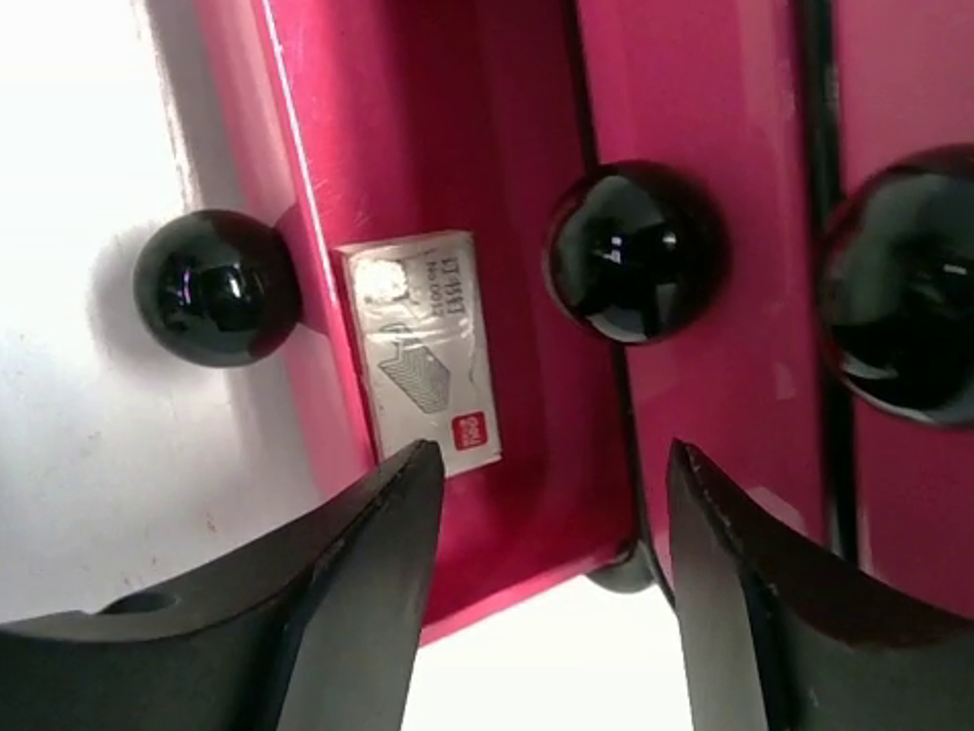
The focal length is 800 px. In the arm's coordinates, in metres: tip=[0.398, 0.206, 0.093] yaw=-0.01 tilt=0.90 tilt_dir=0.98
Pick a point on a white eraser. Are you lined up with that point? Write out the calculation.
White eraser: pixel (418, 322)
Going straight down, the gripper lands at: (446, 413)
Error right in the image: about -0.006 m
Error up in the image: about 0.021 m
Image right, in the arm's axes = (cos(yaw), sin(yaw)) = (cos(-0.01), sin(-0.01)) = (1.000, -0.010)
Image up, in the arm's axes = (-sin(yaw), cos(yaw)) = (0.010, 1.000)
Move = error right * image right + error up * image up = -0.006 * (1.000, -0.010) + 0.021 * (0.010, 1.000) = (-0.006, 0.021) m
Target = tip + move = (0.398, 0.206) + (-0.006, 0.021) = (0.392, 0.227) m
Length of the move = sqrt((-0.006)^2 + 0.021^2) = 0.022 m
Lined up (within 0.02 m)? 0.022 >= 0.02, so no
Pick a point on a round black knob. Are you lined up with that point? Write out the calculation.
Round black knob: pixel (964, 261)
Going straight down, the gripper lands at: (446, 413)
Error right in the image: about -0.003 m
Error up in the image: about 0.039 m
Image right, in the arm's axes = (cos(yaw), sin(yaw)) = (cos(-0.01), sin(-0.01)) = (1.000, -0.010)
Image up, in the arm's axes = (-sin(yaw), cos(yaw)) = (0.010, 1.000)
Move = error right * image right + error up * image up = -0.003 * (1.000, -0.010) + 0.039 * (0.010, 1.000) = (-0.003, 0.039) m
Target = tip + move = (0.398, 0.206) + (-0.003, 0.039) = (0.395, 0.245) m
Length of the move = sqrt((-0.003)^2 + 0.039^2) = 0.039 m
Lined up (within 0.02 m)? 0.039 >= 0.02, so no
